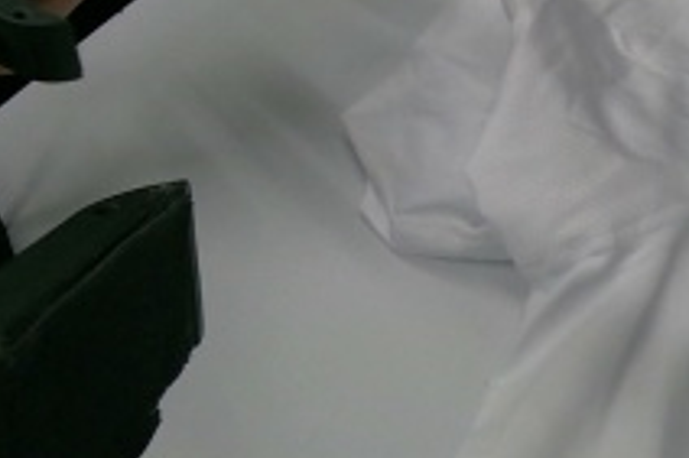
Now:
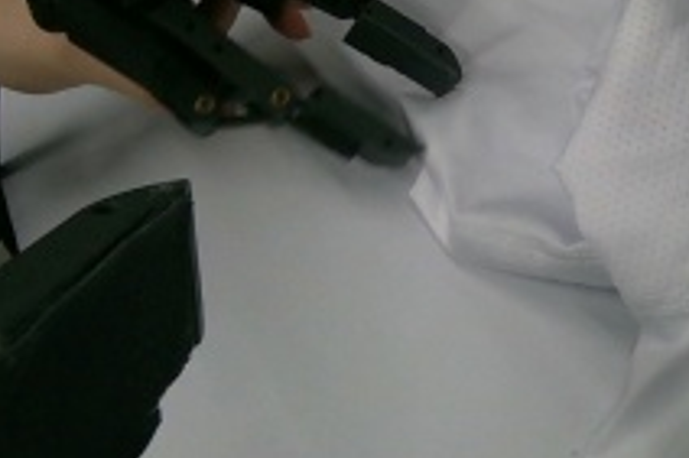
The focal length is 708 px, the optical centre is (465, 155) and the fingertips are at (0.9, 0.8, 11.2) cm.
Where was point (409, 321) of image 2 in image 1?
[360, 299]
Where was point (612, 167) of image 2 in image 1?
[504, 168]
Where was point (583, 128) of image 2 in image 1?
[483, 141]
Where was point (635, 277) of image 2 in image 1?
[522, 245]
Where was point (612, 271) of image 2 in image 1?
[506, 243]
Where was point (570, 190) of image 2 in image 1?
[474, 185]
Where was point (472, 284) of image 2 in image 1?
[409, 269]
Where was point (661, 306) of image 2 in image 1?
[541, 265]
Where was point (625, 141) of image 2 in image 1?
[512, 149]
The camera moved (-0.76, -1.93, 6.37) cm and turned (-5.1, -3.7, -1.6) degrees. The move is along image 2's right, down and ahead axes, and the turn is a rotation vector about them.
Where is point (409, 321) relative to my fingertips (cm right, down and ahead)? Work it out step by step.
Same point in image 1: (360, 299)
Lens distortion: small
Corrected for the turn = (360, 299) rotated by (5.1, 3.7, 1.6) degrees = (404, 231)
Parallax in y = 231 - 321 = -90 px
Pixels from centre = 231 - 155 = 76 px
Depth = (focal length * move down - pixels from centre * move ahead) / parallax = (708 * (-1.93) - 76 * 6.37) / (-90) = (-1366.44 - 484.12) / (-90) = -1850.56 / (-90) = 20.6 cm
Right of the camera = (x - centre x) * depth / focal length = (409 - 465) * 20.6 / 708 = -1.6 cm
Down from the camera = (y - centre y) * depth / focal length = (321 - 155) * 20.6 / 708 = 4.8 cm
Offset = (right, down, depth) - fingertips = (-1.6, 4.8, 20.6) - (0.9, 0.8, 11.2) = (-2.5, 4.0, 9.4) cm
Between the fingers? no
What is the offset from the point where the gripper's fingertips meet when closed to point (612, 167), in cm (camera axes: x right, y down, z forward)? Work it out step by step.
Same point in image 1: (504, 168)
Lens distortion: small
Corrected for the turn = (504, 168) rotated by (5.1, 3.7, 1.6) degrees = (551, 107)
Parallax in x = 551 - 612 = -61 px
Pixels from centre = 551 - 465 = 86 px
Depth = (focal length * move right - pixels from centre * move ahead) / parallax = (708 * (-0.76) - 86 * 6.37) / (-61) = (-538.08 - 547.82) / (-61) = -1085.9 / (-61) = 17.8 cm
Right of the camera = (x - centre x) * depth / focal length = (612 - 465) * 17.8 / 708 = 3.7 cm
Down from the camera = (y - centre y) * depth / focal length = (167 - 155) * 17.8 / 708 = 0.3 cm
Offset = (right, down, depth) - fingertips = (3.7, 0.3, 17.8) - (0.9, 0.8, 11.2) = (2.8, -0.5, 6.6) cm
Between the fingers? no
